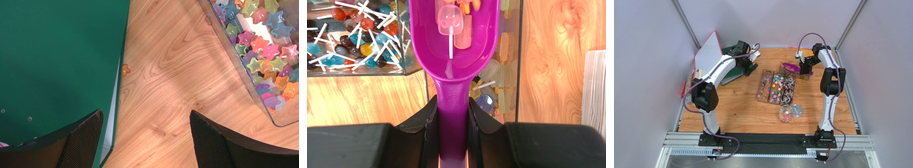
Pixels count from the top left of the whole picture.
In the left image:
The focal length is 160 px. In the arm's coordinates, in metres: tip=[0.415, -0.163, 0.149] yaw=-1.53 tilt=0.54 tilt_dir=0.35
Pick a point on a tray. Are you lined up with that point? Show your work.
Tray: pixel (250, 80)
Spot straight below the gripper: (161, 75)
Gap right in the picture ≈ 0.127 m
Gap up in the picture ≈ 0.005 m (as if seen from straight overhead; perspective puts the point's pixel below the landing spot)
Picture right, in the arm's axes = (cos(yaw), sin(yaw)) = (cos(-1.53), sin(-1.53)) = (0.041, -0.999)
Picture up, in the arm's axes = (-sin(yaw), cos(yaw)) = (0.999, 0.041)
Move = gap right · picture right + gap up · picture up = 0.127 · (0.041, -0.999) + 0.005 · (0.999, 0.041) = (0.010, -0.127) m
Goal = tip + move = (0.415, -0.163) + (0.010, -0.127) = (0.425, -0.290) m
Distance to move = √(0.010² + (-0.127)²) = 0.127 m
Lined up (within 0.02 m)? 0.127 ≥ 0.02, so no
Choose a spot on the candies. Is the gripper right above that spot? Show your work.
Candies: pixel (261, 43)
Spot straight below the gripper: (161, 75)
Gap right in the picture ≈ 0.136 m
Gap up in the picture ≈ 0.055 m
Picture right, in the arm's axes = (cos(yaw), sin(yaw)) = (cos(-1.53), sin(-1.53)) = (0.041, -0.999)
Picture up, in the arm's axes = (-sin(yaw), cos(yaw)) = (0.999, 0.041)
Move = gap right · picture right + gap up · picture up = 0.136 · (0.041, -0.999) + 0.055 · (0.999, 0.041) = (0.061, -0.134) m
Goal = tip + move = (0.415, -0.163) + (0.061, -0.134) = (0.476, -0.297) m
Distance to move = √(0.061² + (-0.134)²) = 0.147 m
Lined up (within 0.02 m)? 0.147 ≥ 0.02, so no
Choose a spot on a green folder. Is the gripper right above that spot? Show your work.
Green folder: pixel (52, 56)
Spot straight below the gripper: (161, 75)
Gap right in the picture ≈ -0.165 m
Gap up in the picture ≈ 0.033 m
Picture right, in the arm's axes = (cos(yaw), sin(yaw)) = (cos(-1.53), sin(-1.53)) = (0.041, -0.999)
Picture up, in the arm's axes = (-sin(yaw), cos(yaw)) = (0.999, 0.041)
Move = gap right · picture right + gap up · picture up = -0.165 · (0.041, -0.999) + 0.033 · (0.999, 0.041) = (0.026, 0.166) m
Goal = tip + move = (0.415, -0.163) + (0.026, 0.166) = (0.441, 0.003) m
Distance to move = √(0.026² + 0.166²) = 0.168 m
Lined up (within 0.02 m)? 0.168 ≥ 0.02, so no
